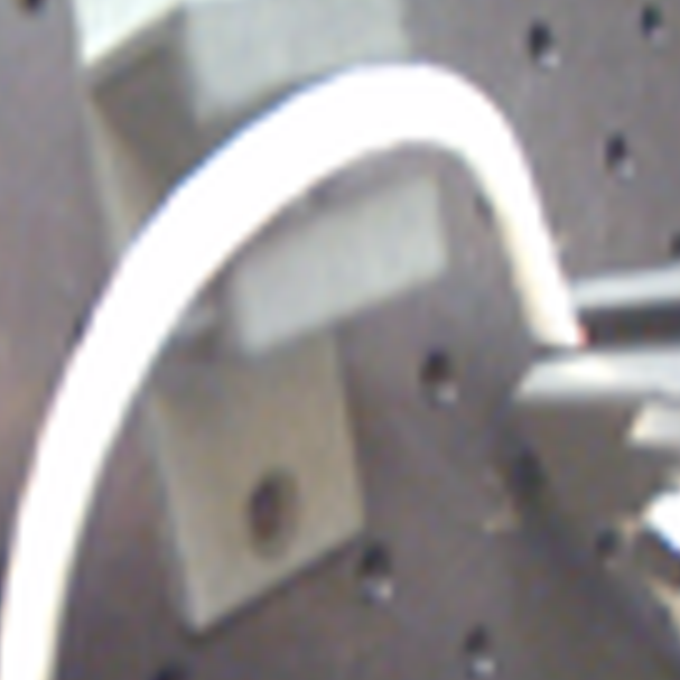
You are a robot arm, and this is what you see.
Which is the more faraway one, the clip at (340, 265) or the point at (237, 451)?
The point at (237, 451)

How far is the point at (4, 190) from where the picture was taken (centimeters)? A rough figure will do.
Roughly 11 cm

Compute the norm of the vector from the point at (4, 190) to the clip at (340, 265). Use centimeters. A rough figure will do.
Roughly 4 cm

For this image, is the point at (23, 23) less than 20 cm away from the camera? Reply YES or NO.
YES

